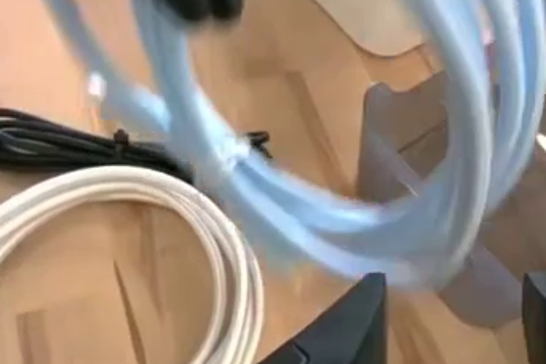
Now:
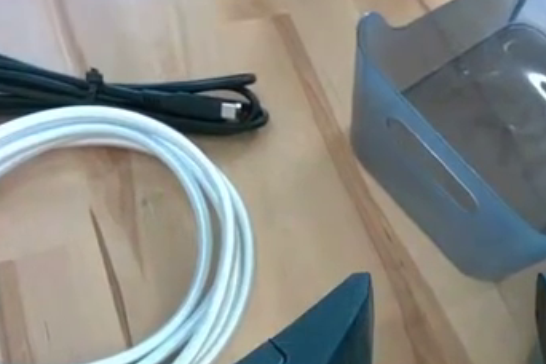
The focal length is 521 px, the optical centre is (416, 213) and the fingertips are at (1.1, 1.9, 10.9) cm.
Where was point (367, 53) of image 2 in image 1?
[372, 119]
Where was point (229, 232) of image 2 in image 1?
[242, 283]
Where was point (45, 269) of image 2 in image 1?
[71, 318]
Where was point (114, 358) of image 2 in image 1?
out of view
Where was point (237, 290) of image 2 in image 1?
[248, 341]
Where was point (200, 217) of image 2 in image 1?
[215, 267]
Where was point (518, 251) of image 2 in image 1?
[514, 298]
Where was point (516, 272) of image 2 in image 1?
[512, 319]
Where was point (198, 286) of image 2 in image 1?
[213, 335]
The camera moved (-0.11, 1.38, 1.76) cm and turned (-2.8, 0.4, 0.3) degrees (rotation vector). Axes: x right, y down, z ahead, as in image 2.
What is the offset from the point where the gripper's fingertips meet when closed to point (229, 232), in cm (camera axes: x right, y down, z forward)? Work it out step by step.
In image 1: (242, 283)
Lens distortion: small
Corrected for the turn = (242, 283) rotated by (2.8, -0.4, -0.3) degrees = (239, 258)
Disparity in y = 258 - 232 = 26 px
Pixels from centre = 258 - 213 = 45 px
Depth = (focal length * move down - pixels from centre * move ahead) / disparity = (521 * 1.38 - 45 * 1.76) / 26 = (718.98 - 79.2) / 26 = 639.78 / 26 = 24.6 cm
Right of the camera = (x - centre x) * depth / focal length = (229 - 416) * 24.6 / 521 = -8.8 cm
Down from the camera = (y - centre y) * depth / focal length = (232 - 213) * 24.6 / 521 = 0.9 cm
From the fingertips = (right, down, depth) - fingertips = (-8.8, 0.9, 24.6) - (1.1, 1.9, 10.9) = (-9.9, -1.0, 13.7) cm
Is that point where the fingertips would close? no
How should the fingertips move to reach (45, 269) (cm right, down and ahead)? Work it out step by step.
In image 1: (71, 318)
Lens distortion: small
Corrected for the turn = (71, 318) rotated by (2.8, -0.4, -0.3) degrees = (69, 294)
Disparity in y = 294 - 269 = 25 px
Pixels from centre = 294 - 213 = 81 px
Depth = (focal length * move down - pixels from centre * move ahead) / disparity = (521 * 1.38 - 81 * 1.76) / 25 = (718.98 - 142.56) / 25 = 576.42 / 25 = 23.1 cm
Right of the camera: about -16.7 cm
Down from the camera: about 2.5 cm
From the fingertips = (right, down, depth) - fingertips = (-16.7, 2.5, 23.1) - (1.1, 1.9, 10.9) = (-17.8, 0.6, 12.2) cm
Is that point where the fingertips would close? no
